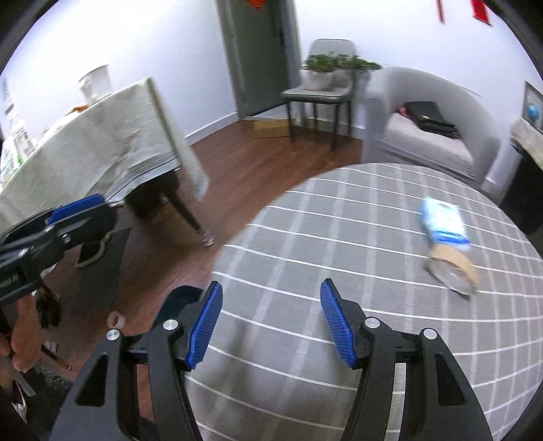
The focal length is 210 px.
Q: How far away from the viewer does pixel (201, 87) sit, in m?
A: I'd say 1.614 metres.
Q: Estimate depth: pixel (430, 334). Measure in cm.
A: That's 5.8 centimetres.
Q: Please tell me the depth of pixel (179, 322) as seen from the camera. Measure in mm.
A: Around 76 millimetres.
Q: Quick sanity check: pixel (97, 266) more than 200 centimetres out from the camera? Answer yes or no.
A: no
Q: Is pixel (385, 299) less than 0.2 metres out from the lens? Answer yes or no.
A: yes
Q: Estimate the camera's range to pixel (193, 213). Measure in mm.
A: I'd say 1080 millimetres.
